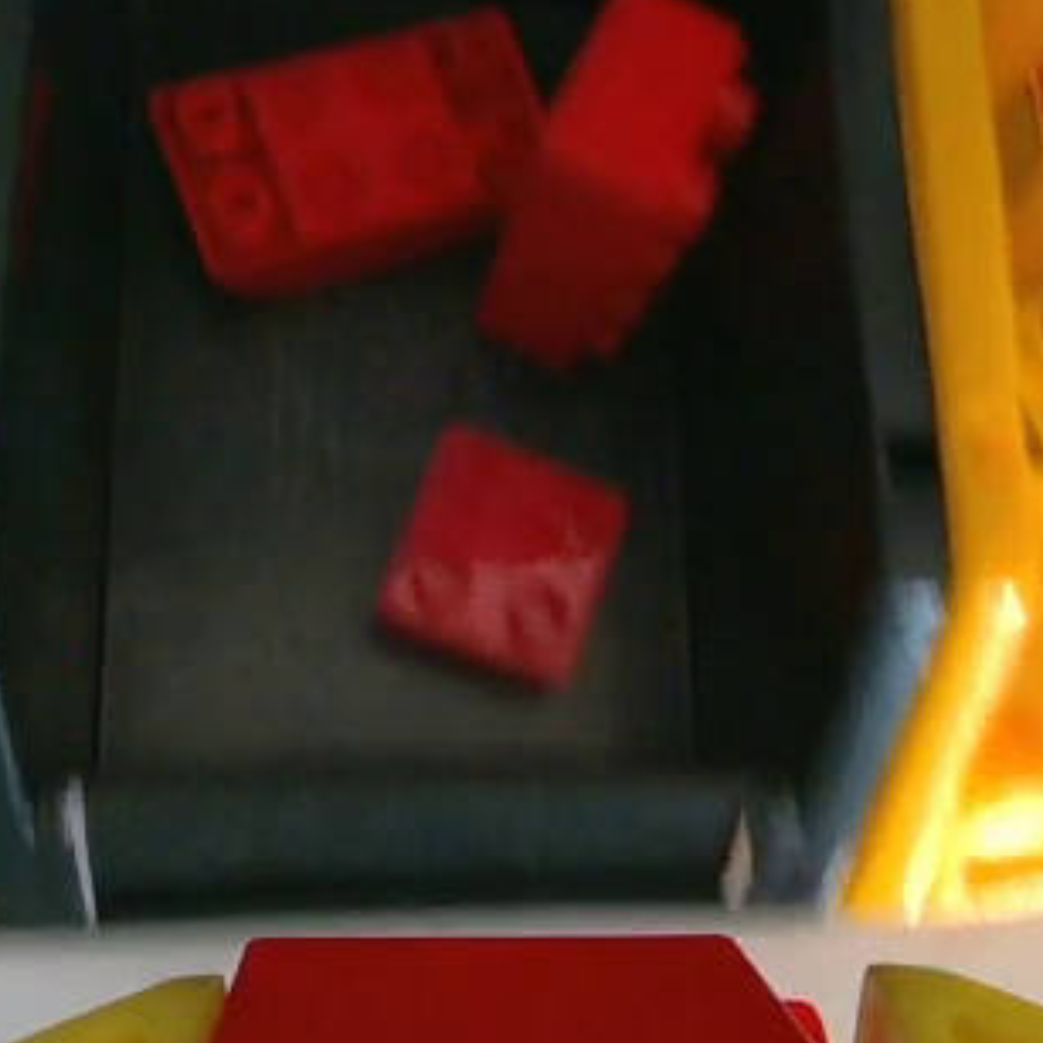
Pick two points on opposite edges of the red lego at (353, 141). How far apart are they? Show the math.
True span ≈ 3.7 cm
Edge pixels: (330, 48), (384, 266)
Span in the image = √((384 - 330)² + (266 - 48)²) = 225 px
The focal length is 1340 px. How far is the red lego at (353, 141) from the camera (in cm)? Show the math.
Distance from the camera = focal length × true span / span in the image = 1340 × 3.7 / 225 = 22.0 cm
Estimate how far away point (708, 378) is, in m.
0.225
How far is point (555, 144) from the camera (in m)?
0.181
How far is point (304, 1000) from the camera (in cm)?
8.5
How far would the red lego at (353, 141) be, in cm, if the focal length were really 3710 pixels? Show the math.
Distance from the camera = focal length × true span / span in the image = 3710 × 3.7 / 225 = 61.0 cm
